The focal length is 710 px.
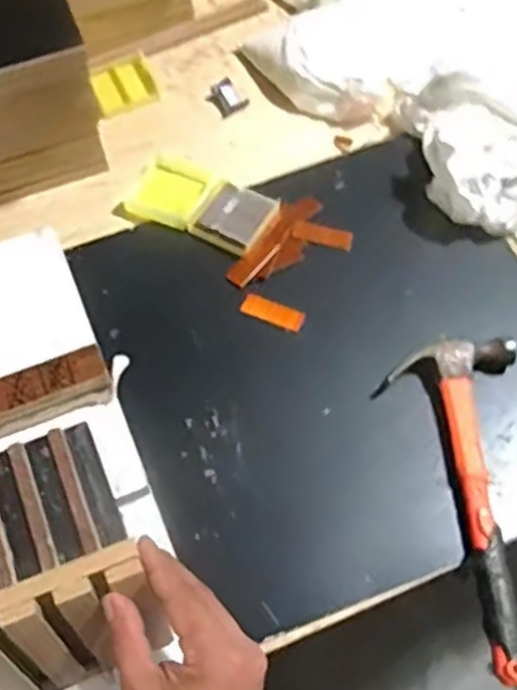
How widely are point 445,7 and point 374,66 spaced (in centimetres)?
13.1

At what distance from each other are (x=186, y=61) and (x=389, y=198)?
278mm

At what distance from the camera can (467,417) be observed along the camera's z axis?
1.823 ft

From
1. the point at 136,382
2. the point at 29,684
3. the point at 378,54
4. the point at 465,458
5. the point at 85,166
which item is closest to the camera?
the point at 29,684

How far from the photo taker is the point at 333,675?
118.0cm

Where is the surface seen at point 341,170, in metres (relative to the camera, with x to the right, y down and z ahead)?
(0.077, -0.164, 0.685)

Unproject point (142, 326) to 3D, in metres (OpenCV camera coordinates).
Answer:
(-0.102, -0.016, 0.614)

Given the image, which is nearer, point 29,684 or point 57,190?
point 29,684

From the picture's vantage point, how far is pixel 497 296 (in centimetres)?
63.9

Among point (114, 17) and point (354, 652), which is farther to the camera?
point (354, 652)

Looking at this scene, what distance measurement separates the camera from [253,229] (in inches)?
25.35

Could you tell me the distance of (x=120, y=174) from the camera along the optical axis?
2.288ft

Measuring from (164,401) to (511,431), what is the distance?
282 millimetres

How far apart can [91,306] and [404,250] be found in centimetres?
28.4

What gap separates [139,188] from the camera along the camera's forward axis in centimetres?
68.0

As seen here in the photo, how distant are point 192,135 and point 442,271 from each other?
28.4cm

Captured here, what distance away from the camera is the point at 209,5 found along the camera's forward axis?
32.47 inches

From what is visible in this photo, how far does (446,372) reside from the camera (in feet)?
1.86

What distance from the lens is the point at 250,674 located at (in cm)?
36.3

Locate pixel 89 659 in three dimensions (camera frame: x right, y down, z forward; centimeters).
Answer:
(-10.7, 19.9, 43.7)

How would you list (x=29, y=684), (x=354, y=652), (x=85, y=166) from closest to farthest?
(x=29, y=684) < (x=85, y=166) < (x=354, y=652)

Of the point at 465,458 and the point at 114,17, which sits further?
the point at 114,17

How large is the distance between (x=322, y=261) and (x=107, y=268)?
192mm
